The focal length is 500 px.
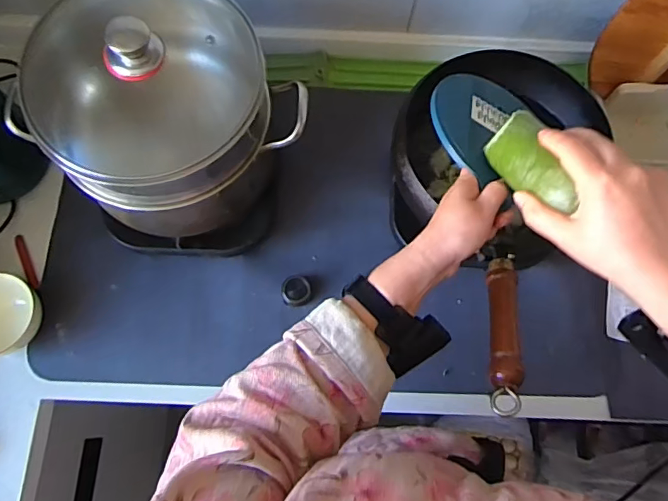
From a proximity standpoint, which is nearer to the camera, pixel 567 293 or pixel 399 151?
pixel 399 151

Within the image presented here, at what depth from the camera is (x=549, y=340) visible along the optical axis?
28.72 inches

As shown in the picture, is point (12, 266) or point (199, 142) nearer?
point (199, 142)

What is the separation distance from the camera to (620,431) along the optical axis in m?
1.204

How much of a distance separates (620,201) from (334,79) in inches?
23.54

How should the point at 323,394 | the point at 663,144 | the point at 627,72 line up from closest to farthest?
1. the point at 323,394
2. the point at 627,72
3. the point at 663,144

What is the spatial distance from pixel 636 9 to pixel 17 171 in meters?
0.924

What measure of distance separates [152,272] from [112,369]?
0.145 metres

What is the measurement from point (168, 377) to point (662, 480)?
784 mm

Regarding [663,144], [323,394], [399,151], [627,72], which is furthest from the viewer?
[663,144]

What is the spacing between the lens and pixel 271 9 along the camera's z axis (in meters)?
0.776

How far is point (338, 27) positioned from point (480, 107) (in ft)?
1.198

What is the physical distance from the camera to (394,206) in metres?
0.718

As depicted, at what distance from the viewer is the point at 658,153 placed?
904 millimetres

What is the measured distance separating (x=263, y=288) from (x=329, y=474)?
384 millimetres

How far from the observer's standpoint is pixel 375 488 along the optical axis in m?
0.338

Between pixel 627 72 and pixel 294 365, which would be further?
pixel 627 72

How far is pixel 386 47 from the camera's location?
87.4 centimetres

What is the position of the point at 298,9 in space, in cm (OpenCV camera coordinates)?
(-5.6, -37.6, 78.5)

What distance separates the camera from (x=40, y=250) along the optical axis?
751mm

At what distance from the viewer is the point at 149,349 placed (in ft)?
2.348

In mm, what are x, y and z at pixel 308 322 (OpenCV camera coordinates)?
(-23, 65, 459)

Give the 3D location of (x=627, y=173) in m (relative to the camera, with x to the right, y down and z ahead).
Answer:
(0.221, -0.058, 0.383)
